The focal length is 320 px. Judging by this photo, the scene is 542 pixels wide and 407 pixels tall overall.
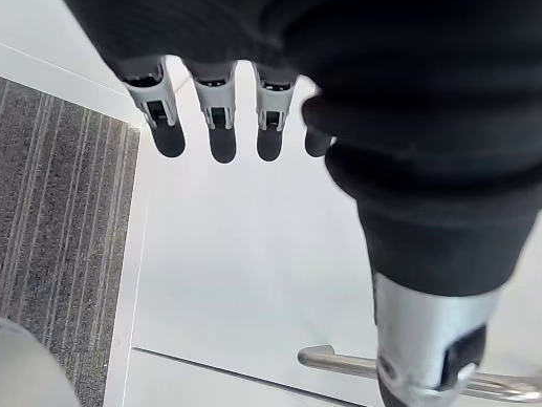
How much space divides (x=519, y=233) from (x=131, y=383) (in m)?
0.638

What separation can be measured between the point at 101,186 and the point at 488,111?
0.643 metres

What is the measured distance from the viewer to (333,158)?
0.227ft

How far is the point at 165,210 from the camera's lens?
595 mm

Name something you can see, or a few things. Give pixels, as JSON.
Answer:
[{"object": "white cabinet door", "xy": [228, 284]}]

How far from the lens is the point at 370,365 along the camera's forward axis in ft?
0.620

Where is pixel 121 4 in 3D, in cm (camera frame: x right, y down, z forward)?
(-3.0, -4.0, 6.6)

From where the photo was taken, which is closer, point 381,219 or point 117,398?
point 381,219

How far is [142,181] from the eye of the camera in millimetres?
646

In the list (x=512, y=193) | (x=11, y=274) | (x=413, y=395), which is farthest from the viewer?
(x=11, y=274)

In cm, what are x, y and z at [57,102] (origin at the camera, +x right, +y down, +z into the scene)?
(-36.1, -17.3, 57.4)

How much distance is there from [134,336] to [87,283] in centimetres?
11.9

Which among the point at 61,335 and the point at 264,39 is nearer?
the point at 264,39

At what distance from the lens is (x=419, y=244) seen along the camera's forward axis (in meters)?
0.061

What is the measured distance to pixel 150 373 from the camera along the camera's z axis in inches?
19.81

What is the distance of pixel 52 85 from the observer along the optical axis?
21.81 inches

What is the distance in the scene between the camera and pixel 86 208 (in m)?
0.573
